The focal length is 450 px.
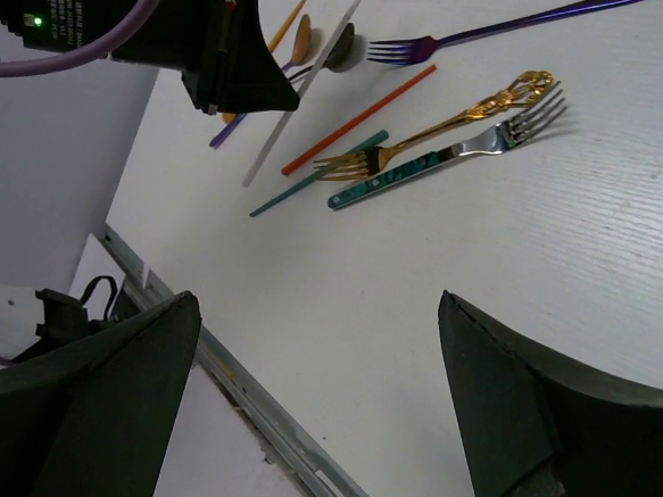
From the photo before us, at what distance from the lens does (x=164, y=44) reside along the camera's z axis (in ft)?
0.99

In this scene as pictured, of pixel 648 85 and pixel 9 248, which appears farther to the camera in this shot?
pixel 9 248

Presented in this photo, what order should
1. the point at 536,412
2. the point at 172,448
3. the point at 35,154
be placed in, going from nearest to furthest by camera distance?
the point at 536,412 → the point at 172,448 → the point at 35,154

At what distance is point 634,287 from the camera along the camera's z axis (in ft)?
0.82

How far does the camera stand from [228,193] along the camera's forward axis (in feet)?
1.79

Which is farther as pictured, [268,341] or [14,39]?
[14,39]

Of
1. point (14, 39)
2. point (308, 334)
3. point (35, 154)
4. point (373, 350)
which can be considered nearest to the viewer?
point (373, 350)

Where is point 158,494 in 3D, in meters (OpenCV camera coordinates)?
(-0.202, 0.287, 0.515)

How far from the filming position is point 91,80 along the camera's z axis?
73.2 cm

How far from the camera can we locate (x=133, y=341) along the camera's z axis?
0.10m

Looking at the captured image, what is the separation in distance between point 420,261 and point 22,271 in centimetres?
73.6

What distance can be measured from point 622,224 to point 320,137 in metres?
0.28

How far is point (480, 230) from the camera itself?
1.048ft

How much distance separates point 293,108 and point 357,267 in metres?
0.15

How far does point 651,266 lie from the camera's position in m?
0.25

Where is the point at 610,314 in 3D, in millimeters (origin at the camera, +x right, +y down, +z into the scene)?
(163, 39, 256)

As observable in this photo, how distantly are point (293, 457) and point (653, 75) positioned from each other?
39.3cm

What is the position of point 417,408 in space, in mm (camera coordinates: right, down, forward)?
(64, 118, 325)

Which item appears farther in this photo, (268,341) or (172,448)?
(172,448)

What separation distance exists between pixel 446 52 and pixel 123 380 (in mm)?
361

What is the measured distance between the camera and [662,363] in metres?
0.23

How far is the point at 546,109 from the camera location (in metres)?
0.30

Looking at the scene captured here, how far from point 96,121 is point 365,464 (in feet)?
2.33
